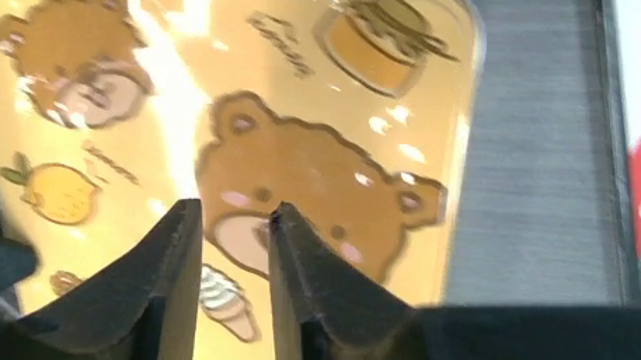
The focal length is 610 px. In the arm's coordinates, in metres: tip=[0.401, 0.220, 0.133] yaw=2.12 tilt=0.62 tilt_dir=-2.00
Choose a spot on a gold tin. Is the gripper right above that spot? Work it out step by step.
Gold tin: pixel (248, 80)
Where the gripper would land: (299, 134)
Gap right in the picture ≈ -0.018 m
Gap up in the picture ≈ 0.016 m
Picture right, in the arm's axes = (cos(yaw), sin(yaw)) = (cos(2.12), sin(2.12)) = (-0.522, 0.853)
Picture up, in the arm's axes = (-sin(yaw), cos(yaw)) = (-0.853, -0.522)
Move = gap right × picture right + gap up × picture up = -0.018 × (-0.522, 0.853) + 0.016 × (-0.853, -0.522) = (-0.004, -0.024) m
Target = tip + move = (0.401, 0.220) + (-0.004, -0.024) = (0.397, 0.196) m
Length of the move = √((-0.004)² + (-0.024)²) = 0.024 m
Lined up (within 0.02 m)? 0.024 ≥ 0.02, so no
